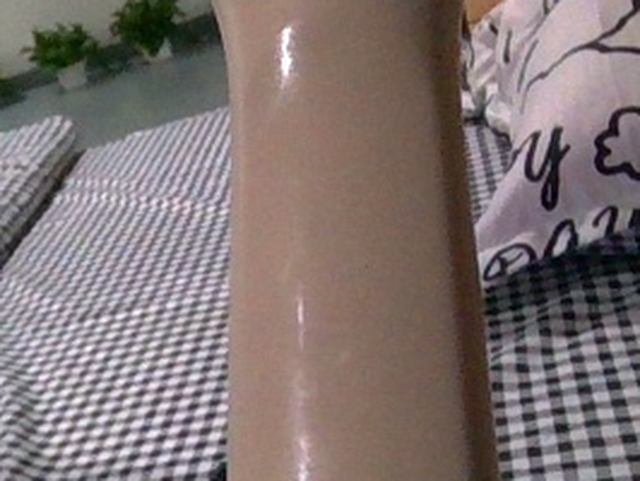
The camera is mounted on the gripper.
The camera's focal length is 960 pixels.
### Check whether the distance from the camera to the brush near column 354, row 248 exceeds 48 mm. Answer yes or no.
yes

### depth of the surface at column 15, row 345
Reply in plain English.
From where the picture was taken, the surface at column 15, row 345 is about 1071 mm away.

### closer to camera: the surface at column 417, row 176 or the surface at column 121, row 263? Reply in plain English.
Between the surface at column 417, row 176 and the surface at column 121, row 263, the one that comes first in depth is the surface at column 417, row 176.

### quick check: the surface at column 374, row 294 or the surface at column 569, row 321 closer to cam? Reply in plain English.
Looking at the surface at column 374, row 294 and the surface at column 569, row 321, the camera sits closer to the surface at column 374, row 294.

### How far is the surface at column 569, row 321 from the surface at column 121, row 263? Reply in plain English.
The distance from the surface at column 569, row 321 to the surface at column 121, row 263 is 602 mm.

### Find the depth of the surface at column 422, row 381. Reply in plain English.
By my estimate, the surface at column 422, row 381 is 80 mm from the camera.

